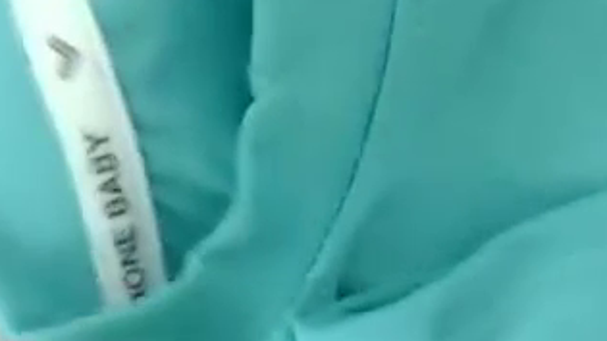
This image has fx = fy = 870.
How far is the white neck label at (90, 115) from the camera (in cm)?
12.8
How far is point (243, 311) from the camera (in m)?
0.125
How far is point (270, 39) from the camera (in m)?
0.113
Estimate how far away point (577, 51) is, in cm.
12.6
